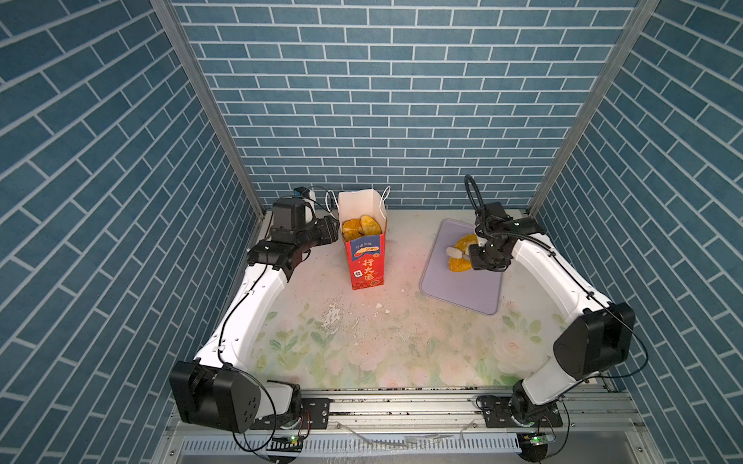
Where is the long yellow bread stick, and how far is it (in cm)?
(368, 226), 98.7 cm
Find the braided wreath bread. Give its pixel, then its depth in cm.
(350, 232), 96.5 cm
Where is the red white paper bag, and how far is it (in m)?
(361, 215), 1.025 m
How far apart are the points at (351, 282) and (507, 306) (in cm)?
53.6
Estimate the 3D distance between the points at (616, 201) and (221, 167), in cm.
126.2
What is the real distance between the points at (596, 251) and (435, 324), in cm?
55.9
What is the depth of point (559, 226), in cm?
109.5
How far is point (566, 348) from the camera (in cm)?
48.0
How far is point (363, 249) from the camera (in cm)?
84.3
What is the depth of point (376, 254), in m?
0.87
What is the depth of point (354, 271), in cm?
90.7
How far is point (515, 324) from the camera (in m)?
0.92
